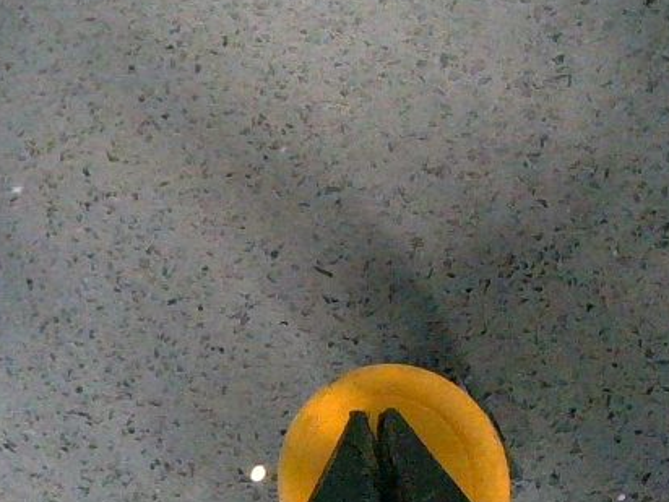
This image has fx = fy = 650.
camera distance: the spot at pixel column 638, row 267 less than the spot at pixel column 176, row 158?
Yep.
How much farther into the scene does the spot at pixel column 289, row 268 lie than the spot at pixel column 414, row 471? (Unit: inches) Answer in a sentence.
That's about 4.2 inches.
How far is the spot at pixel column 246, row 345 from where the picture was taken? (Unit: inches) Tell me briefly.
7.4 inches, roughly.
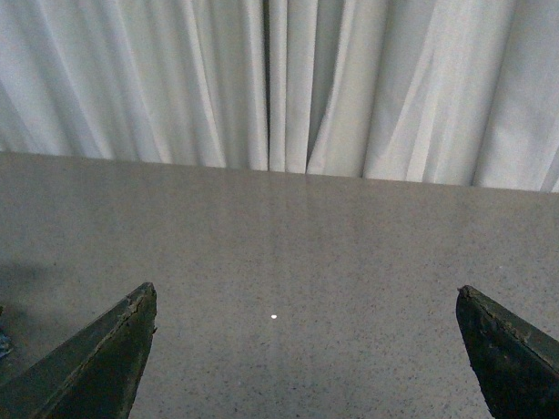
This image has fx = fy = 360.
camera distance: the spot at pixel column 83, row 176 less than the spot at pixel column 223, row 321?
Nope.
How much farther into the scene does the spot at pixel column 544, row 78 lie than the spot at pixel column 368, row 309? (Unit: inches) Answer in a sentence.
That's about 3.7 inches.
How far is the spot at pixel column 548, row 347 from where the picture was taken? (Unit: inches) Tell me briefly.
2.9 inches, roughly.
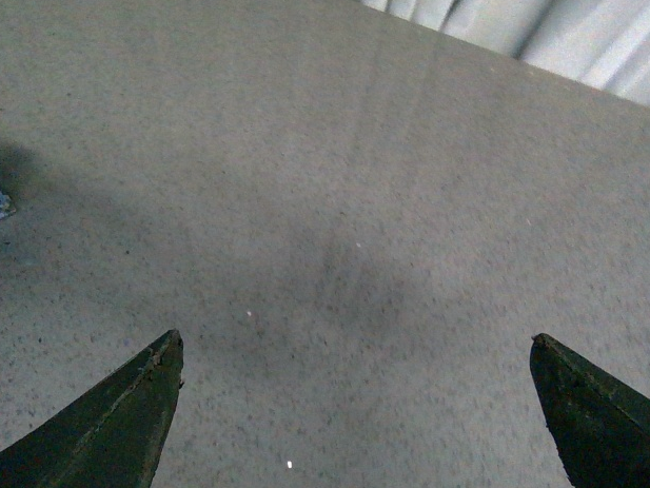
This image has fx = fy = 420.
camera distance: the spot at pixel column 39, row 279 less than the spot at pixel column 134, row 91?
Yep.
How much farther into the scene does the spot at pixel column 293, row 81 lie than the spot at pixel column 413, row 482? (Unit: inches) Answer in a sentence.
That's about 7.2 inches.
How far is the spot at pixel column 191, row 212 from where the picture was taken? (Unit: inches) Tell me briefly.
13.3 inches, roughly.
